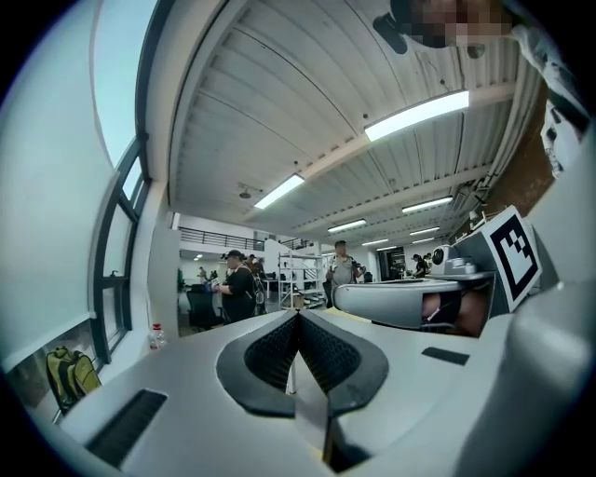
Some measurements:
How far away from the viewer does the spot at pixel column 300, row 183 sit?
(A) 1.91 m
(B) 11.94 m
(C) 6.48 m
(D) 3.52 m

(A) 1.91 m

What distance separates the spot at pixel column 265, row 218 from the camera?
(A) 3.97 m
(B) 2.02 m

(A) 3.97 m

The spot at pixel column 252, row 161 is further than the spot at pixel column 233, row 120 by how much?
(A) 0.68 m
(B) 1.94 m
(C) 0.40 m
(D) 1.14 m

(A) 0.68 m

Find out if the spot at pixel column 243, row 217 is farther than 2 m from the camera
(A) Yes
(B) No

(A) Yes

